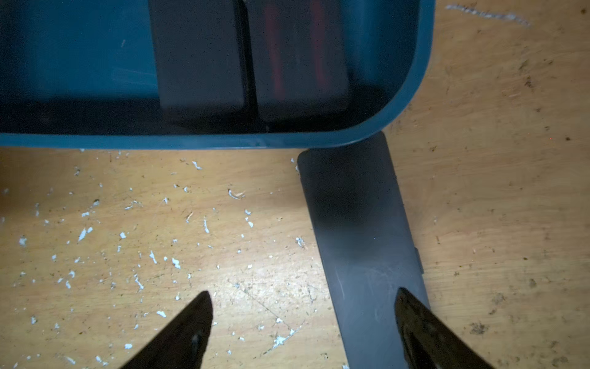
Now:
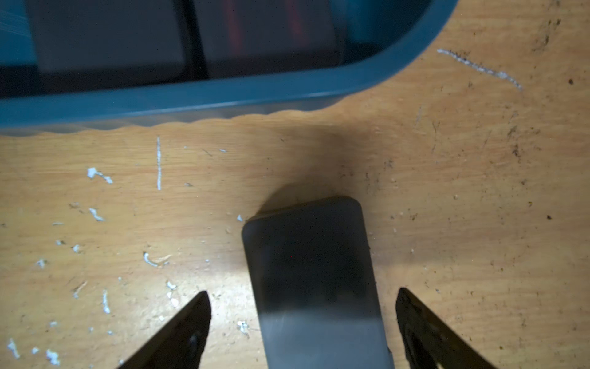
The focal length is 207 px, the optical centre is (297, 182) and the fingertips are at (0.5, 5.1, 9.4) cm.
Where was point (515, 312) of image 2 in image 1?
[537, 227]
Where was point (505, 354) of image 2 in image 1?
[529, 264]
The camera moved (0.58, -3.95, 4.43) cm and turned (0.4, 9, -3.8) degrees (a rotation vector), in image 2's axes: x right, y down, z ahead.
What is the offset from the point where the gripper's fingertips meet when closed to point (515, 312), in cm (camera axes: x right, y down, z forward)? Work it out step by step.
In image 1: (537, 227)
Lens distortion: small
Without the rotation = (537, 227) rotated by (-0.4, -9, 3.8) degrees = (470, 235)
Disparity in y = 235 - 312 = -77 px
Pixels from centre = 235 - 182 = 53 px
Depth = (focal length · move down - pixels from centre · move ahead) / disparity = (207 · (-3.95) - 53 · 4.43) / (-77) = (-817.65 - 234.79) / (-77) = -1052.44 / (-77) = 13.7 cm
Right of the camera ≈ 14.5 cm
Down from the camera ≈ 8.1 cm
From the fingertips = (right, down, depth) - fingertips = (14.5, 8.1, 13.7) - (0.5, 5.1, 9.4) = (14.0, 3.0, 4.3) cm
Is that point where the fingertips would close? no
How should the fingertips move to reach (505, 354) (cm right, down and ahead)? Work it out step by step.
In image 1: (529, 264)
Lens distortion: small
Without the rotation = (529, 264) rotated by (-0.4, -9, 3.8) degrees = (462, 266)
Disparity in y = 266 - 354 = -88 px
Pixels from centre = 266 - 182 = 84 px
Depth = (focal length · move down - pixels from centre · move ahead) / disparity = (207 · (-3.95) - 84 · 4.43) / (-88) = (-817.65 - 372.12) / (-88) = -1189.77 / (-88) = 13.5 cm
Right of the camera ≈ 13.6 cm
Down from the camera ≈ 10.5 cm
From the fingertips = (right, down, depth) - fingertips = (13.6, 10.5, 13.5) - (0.5, 5.1, 9.4) = (13.1, 5.4, 4.1) cm
Is that point where the fingertips would close? no
